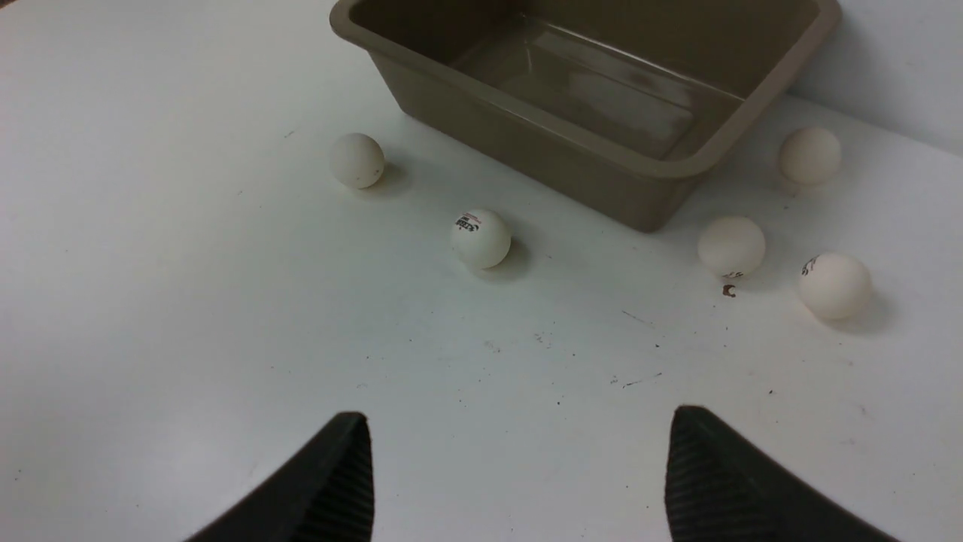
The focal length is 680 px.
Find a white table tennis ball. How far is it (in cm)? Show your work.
Pixel: (479, 230)
Endpoints: (459, 217), (502, 260)
Apparent size = √((502 - 459)² + (260 - 217)²) = 61 px
Actual size ≈ 3.9 cm
Distance = focal length · actual size / apparent size = 680 · 3.9 / 61 = 43.5 cm
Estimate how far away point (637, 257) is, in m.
0.460
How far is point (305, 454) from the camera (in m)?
0.099
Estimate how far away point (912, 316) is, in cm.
42.0
